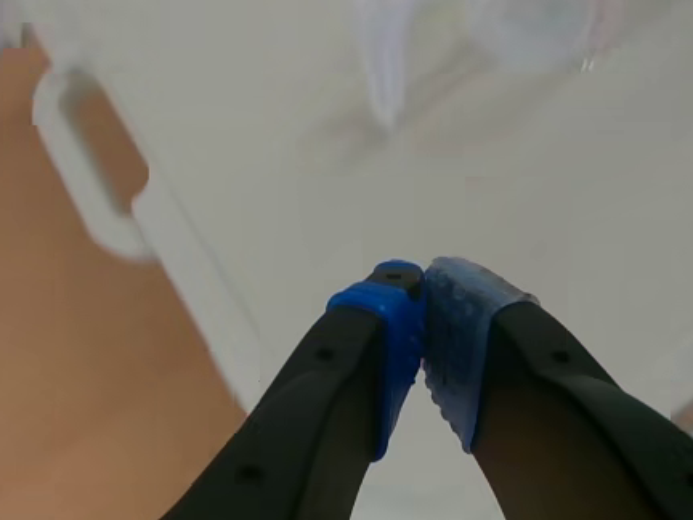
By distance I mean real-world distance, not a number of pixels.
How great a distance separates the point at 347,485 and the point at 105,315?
501mm

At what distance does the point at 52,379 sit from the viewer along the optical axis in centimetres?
53.9

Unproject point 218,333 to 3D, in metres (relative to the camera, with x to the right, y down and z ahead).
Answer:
(-0.055, 0.032, 0.274)

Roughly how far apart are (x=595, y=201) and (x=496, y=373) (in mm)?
182

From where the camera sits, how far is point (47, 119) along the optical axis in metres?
0.353

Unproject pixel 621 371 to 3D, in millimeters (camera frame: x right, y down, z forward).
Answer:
(104, 42, 234)

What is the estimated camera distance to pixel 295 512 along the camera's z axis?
0.066 meters

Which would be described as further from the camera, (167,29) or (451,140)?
(167,29)

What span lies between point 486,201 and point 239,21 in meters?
0.171

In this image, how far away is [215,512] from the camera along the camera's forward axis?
0.065 meters

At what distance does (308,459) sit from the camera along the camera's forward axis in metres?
0.073

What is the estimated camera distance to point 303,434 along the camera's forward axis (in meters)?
0.077

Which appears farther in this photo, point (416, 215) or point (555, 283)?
point (416, 215)

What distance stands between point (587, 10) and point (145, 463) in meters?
0.435

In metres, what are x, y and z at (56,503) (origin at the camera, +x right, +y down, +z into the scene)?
(-0.228, 0.192, 0.498)

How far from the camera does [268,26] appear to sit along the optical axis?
33.5 centimetres

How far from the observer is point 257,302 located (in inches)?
10.89

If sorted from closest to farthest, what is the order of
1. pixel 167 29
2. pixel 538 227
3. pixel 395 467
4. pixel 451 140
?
pixel 395 467 < pixel 538 227 < pixel 451 140 < pixel 167 29

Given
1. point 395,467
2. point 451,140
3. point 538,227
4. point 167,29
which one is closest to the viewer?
point 395,467

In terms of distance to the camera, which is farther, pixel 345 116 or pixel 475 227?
pixel 345 116

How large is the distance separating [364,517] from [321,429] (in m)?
0.172

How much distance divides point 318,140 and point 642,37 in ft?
0.514

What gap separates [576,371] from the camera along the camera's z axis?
88 mm
